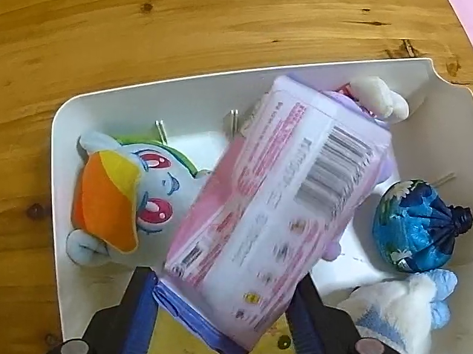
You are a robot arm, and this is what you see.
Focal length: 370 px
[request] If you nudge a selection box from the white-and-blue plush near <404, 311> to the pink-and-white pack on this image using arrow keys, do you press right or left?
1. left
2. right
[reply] 1
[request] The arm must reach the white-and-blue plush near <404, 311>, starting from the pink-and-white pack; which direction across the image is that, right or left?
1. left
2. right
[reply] 2
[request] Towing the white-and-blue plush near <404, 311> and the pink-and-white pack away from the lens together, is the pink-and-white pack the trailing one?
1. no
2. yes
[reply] 2
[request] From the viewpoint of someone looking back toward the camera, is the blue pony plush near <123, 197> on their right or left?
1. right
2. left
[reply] 1
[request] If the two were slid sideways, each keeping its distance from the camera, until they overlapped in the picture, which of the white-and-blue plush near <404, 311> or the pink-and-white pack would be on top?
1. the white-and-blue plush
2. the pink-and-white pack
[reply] 2
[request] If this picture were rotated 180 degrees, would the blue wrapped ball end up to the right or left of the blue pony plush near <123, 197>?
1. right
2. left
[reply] 2
